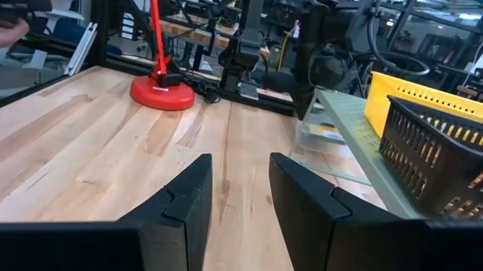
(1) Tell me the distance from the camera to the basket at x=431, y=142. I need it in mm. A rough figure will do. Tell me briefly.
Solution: Close to 171 millimetres.
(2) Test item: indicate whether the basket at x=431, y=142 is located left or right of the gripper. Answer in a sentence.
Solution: For the basket at x=431, y=142, it's right.
